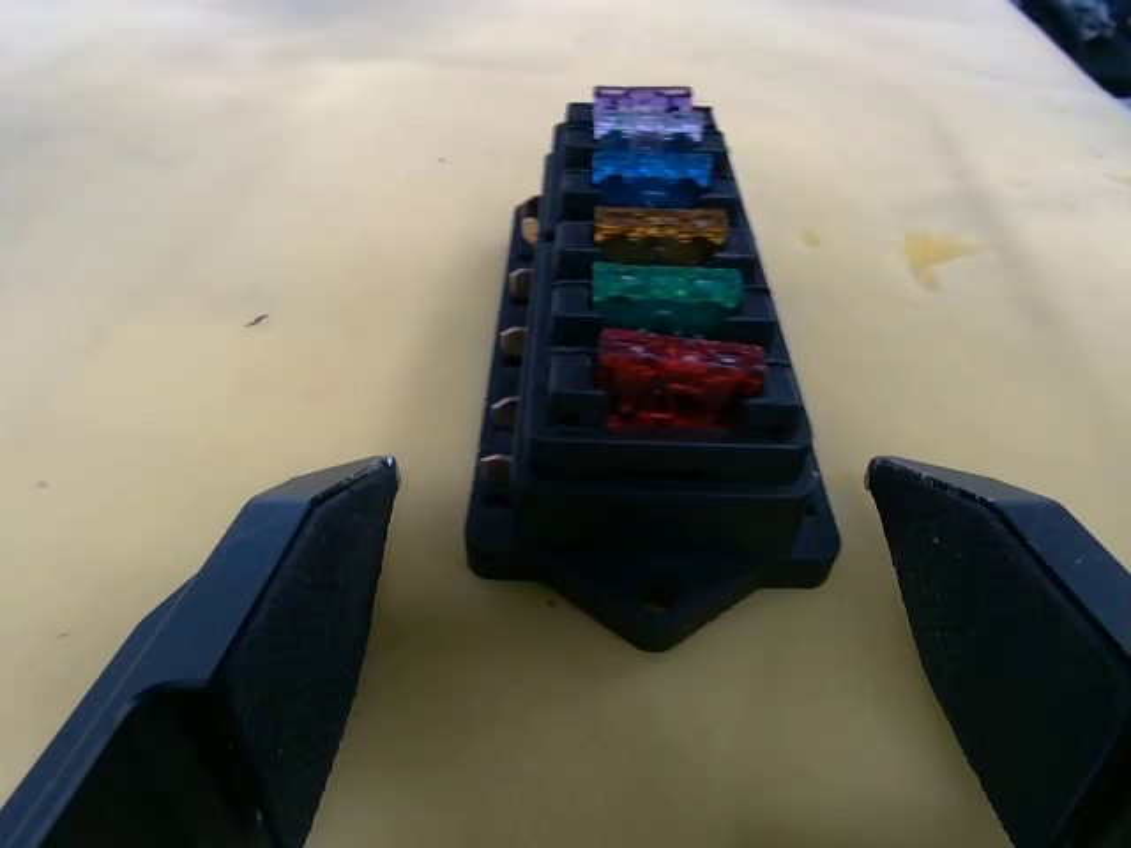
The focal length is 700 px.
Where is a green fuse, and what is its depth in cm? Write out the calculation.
Pixel: (658, 299)
Edge pixels: (592, 296), (738, 303)
Size in pixels = sqrt((738 - 592)**2 + (303 - 296)**2) = 146 px
Physical size ~ 2.1 cm
Depth = focal length * physical size / size in pixels = 700 * 2.1 / 146 = 10.1 cm
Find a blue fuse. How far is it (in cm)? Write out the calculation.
Pixel: (630, 177)
Edge pixels: (592, 178), (710, 180)
Size in pixels = sqrt((710 - 592)**2 + (180 - 178)**2) = 118 px
Physical size ~ 2.1 cm
Depth = focal length * physical size / size in pixels = 700 * 2.1 / 118 = 12.5 cm
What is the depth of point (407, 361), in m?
0.129
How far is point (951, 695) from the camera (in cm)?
8.0
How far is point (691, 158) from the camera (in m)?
0.126
